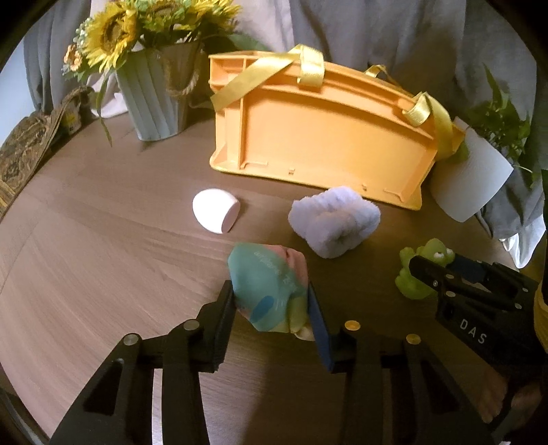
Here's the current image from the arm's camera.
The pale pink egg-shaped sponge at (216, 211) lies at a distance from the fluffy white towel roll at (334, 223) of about 0.095 m.
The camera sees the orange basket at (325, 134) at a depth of 0.197 m.
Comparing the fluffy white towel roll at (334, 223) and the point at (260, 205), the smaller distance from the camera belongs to the fluffy white towel roll at (334, 223).
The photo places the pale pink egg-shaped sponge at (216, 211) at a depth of 0.167 m.
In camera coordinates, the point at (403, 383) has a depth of 0.047 m.
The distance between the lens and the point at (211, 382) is 0.113 m.
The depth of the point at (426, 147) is 0.177 m.
